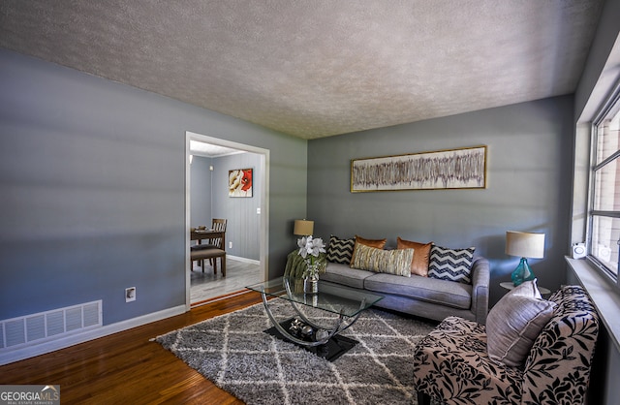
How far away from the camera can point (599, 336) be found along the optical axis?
141 centimetres

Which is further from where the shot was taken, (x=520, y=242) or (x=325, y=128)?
(x=325, y=128)

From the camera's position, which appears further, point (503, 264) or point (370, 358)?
point (503, 264)

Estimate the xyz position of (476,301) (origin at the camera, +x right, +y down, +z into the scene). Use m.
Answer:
(1.63, 0.97, 2.81)

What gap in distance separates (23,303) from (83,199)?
3.12 feet

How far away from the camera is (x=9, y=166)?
230 centimetres

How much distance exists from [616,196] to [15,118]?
15.1 ft

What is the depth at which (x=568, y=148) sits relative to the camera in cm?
302

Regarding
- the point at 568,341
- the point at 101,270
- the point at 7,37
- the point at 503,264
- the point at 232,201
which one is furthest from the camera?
the point at 232,201

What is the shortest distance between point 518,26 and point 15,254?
4072 mm

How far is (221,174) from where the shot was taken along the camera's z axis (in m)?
6.99

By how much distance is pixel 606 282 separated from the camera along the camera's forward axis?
1861 millimetres

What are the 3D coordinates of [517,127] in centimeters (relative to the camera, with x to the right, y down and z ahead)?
(238, -86, 329)

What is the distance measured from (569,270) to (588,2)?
7.50 ft

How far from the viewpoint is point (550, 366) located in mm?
1340

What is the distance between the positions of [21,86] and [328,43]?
8.24ft

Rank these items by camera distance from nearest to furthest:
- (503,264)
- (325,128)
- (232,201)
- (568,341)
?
(568,341) → (503,264) → (325,128) → (232,201)

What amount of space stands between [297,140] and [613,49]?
400 centimetres

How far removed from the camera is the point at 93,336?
2.71 m

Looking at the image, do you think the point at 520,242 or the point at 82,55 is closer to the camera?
the point at 82,55

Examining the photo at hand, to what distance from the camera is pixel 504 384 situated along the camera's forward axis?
4.87 ft

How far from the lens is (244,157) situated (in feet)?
21.2

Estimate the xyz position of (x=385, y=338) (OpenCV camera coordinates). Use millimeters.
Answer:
(727, 1318, 2781)
